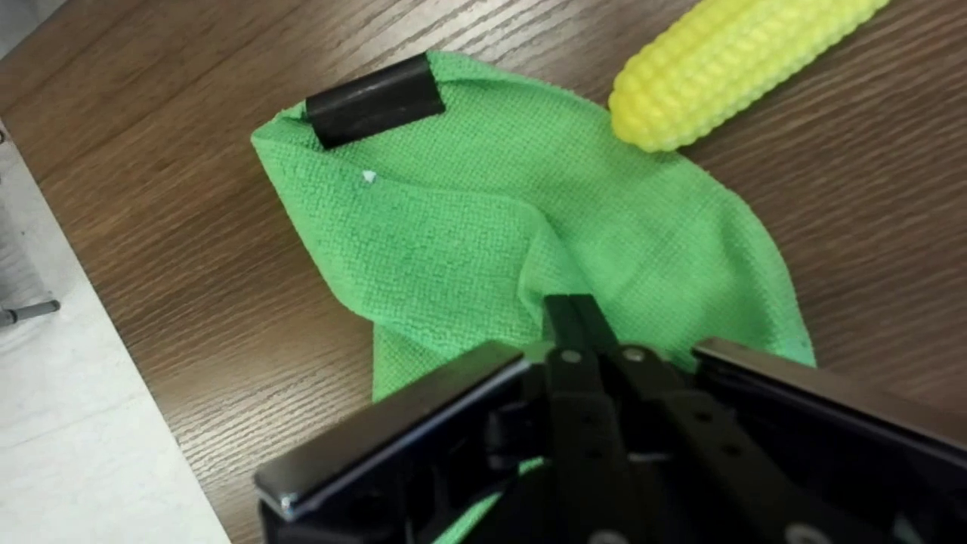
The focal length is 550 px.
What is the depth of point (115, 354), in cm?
118.0
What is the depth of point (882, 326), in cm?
18.1
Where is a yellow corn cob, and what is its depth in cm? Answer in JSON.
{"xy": [740, 42], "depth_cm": 15.8}
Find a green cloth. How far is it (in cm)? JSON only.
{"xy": [511, 210], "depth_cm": 20.1}
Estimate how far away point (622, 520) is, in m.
0.070
